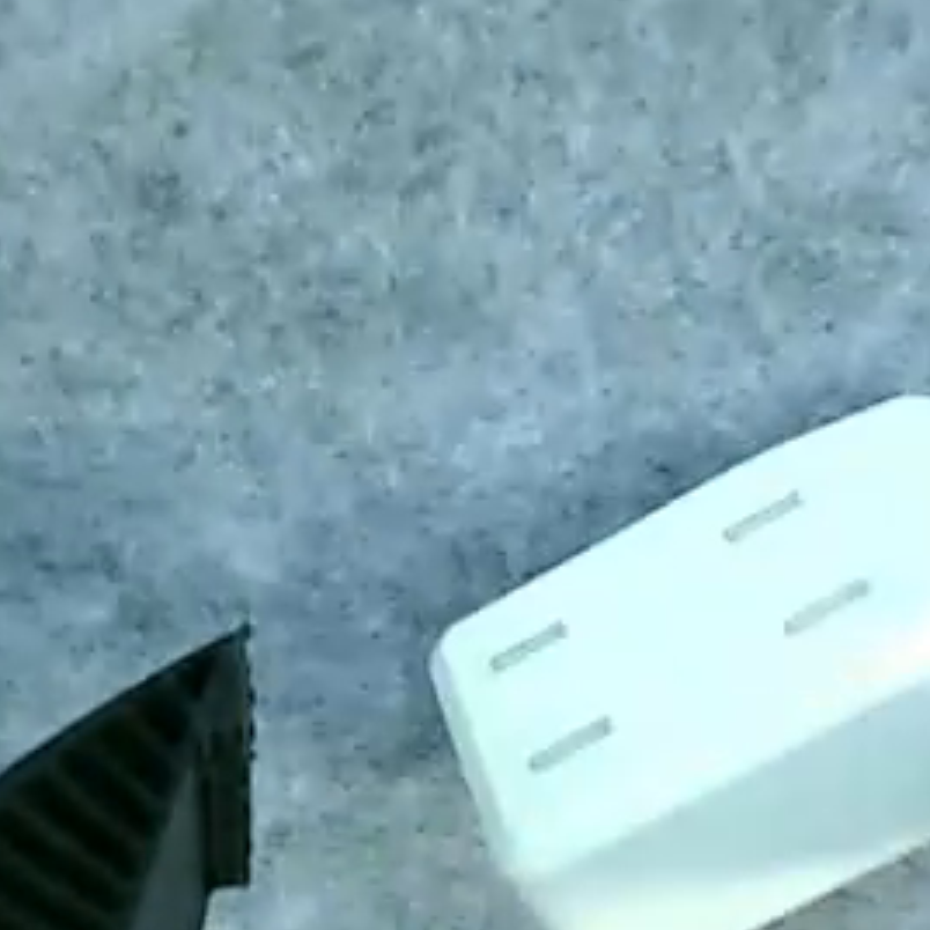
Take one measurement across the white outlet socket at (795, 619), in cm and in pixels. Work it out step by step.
Actual size ≈ 3.4 cm
Edge pixels: (717, 475), (918, 844)
Size in the image = √((918 − 717)² + (844 − 475)²) = 420 px
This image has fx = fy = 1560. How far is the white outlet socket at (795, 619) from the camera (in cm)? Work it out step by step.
Depth = focal length × actual size / size in the image = 1560 × 3.4 / 420 = 12.6 cm
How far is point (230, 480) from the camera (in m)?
0.140
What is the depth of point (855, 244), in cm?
13.0
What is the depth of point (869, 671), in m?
0.118
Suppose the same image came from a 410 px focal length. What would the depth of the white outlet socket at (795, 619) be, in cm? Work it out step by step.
Depth = focal length × actual size / size in the image = 410 × 3.4 / 420 = 3.3 cm
